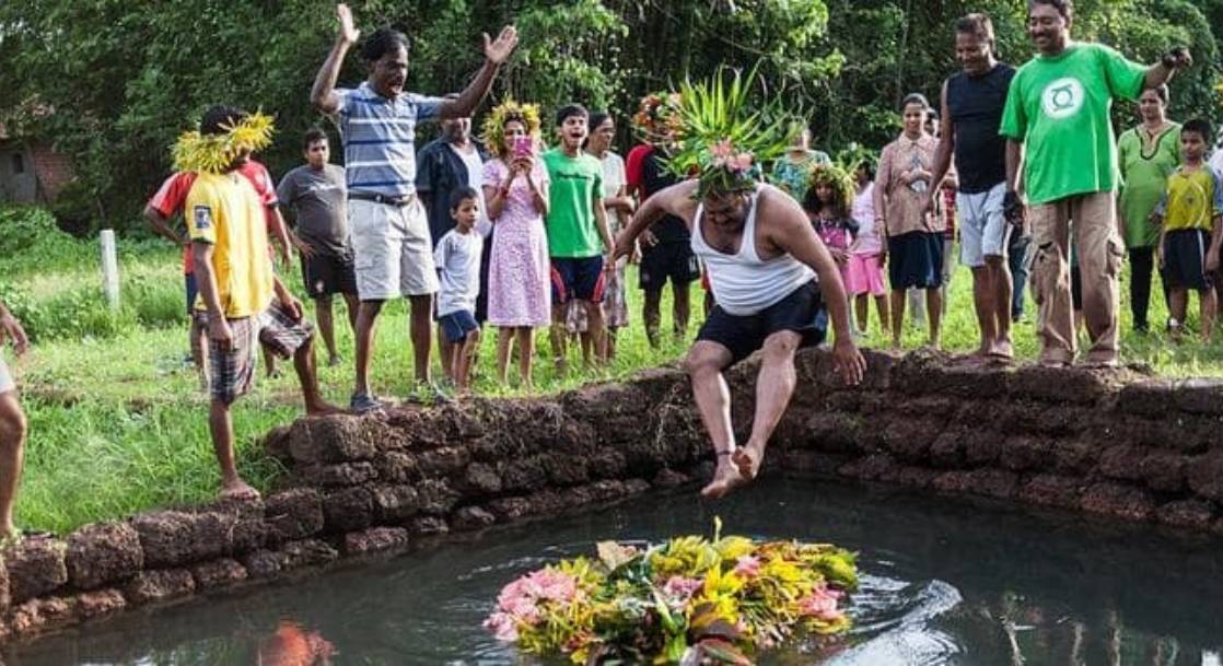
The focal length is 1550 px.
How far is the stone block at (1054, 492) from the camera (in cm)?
876.6
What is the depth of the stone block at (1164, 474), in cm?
818.8
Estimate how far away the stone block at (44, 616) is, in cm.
704.7
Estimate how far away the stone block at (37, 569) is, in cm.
702.0
